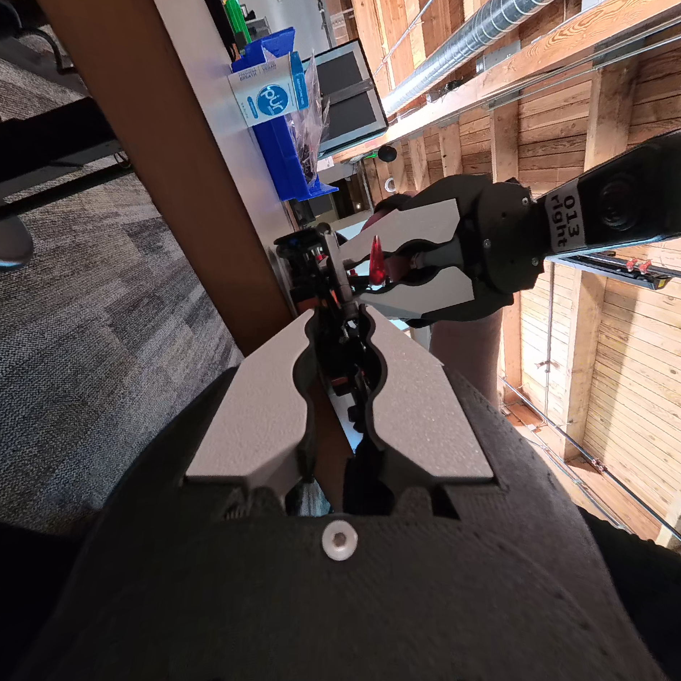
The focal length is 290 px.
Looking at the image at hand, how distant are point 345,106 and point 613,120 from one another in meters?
2.750

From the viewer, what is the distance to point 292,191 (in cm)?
49.2

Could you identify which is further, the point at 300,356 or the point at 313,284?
the point at 313,284

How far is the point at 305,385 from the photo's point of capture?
106 mm

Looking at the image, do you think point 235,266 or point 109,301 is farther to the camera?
point 109,301

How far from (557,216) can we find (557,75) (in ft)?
12.225

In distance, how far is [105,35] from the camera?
0.292ft

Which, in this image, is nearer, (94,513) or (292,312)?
(292,312)

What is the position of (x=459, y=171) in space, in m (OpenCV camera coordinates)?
(1.859, -2.663, 4.545)

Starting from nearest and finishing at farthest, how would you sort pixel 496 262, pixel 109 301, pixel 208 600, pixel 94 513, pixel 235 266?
1. pixel 208 600
2. pixel 235 266
3. pixel 496 262
4. pixel 94 513
5. pixel 109 301

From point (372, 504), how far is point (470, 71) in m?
4.723

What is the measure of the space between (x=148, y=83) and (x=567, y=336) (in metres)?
4.594

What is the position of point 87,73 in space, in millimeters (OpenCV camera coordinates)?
(-81, -85, 92)

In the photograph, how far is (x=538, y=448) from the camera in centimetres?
452.6

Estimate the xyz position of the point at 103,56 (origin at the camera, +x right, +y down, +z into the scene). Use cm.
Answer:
(-7.5, -9.0, 9.1)

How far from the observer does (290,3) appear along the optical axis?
4661 mm

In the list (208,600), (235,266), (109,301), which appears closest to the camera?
(208,600)

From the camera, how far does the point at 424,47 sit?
378.7cm

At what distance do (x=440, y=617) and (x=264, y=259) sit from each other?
0.406ft

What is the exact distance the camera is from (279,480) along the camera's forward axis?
6.9 centimetres

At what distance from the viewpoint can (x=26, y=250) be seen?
808 millimetres

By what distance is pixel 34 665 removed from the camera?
0.132 ft

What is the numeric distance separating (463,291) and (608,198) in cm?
8.0
